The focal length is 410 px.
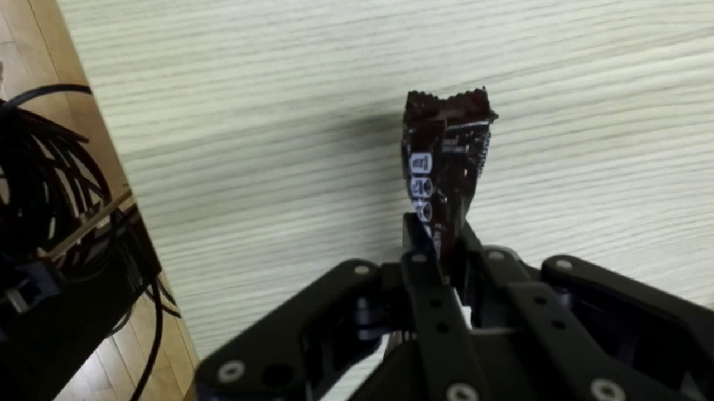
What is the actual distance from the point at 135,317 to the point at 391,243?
1118 mm

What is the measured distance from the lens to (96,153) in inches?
36.82

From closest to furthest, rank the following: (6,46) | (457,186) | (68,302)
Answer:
(457,186) < (68,302) < (6,46)

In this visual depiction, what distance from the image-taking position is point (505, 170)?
0.20 m

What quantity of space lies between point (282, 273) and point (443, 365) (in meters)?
0.15

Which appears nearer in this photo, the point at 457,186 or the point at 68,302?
the point at 457,186

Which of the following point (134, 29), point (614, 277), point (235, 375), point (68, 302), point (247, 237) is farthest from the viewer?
point (68, 302)

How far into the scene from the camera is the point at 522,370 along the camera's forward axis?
82mm

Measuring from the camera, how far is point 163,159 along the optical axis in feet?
0.64

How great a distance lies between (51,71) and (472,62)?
3.320 ft

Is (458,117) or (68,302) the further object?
(68,302)

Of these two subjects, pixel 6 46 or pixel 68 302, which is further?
pixel 6 46

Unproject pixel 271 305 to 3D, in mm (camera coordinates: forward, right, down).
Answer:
(223, -49, 60)

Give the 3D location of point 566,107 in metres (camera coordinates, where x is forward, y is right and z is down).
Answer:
(0.194, 0.098, -0.042)

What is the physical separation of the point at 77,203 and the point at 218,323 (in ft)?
0.69

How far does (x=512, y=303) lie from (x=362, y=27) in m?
0.13

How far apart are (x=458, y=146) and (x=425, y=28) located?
0.251 ft

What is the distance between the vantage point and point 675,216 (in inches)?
8.51

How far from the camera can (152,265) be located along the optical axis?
0.52m

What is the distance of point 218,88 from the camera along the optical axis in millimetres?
184

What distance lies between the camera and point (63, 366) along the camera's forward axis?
36.0cm

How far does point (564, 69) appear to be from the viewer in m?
0.19

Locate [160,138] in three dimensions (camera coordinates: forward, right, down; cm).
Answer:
(19.0, -9.3, -2.7)
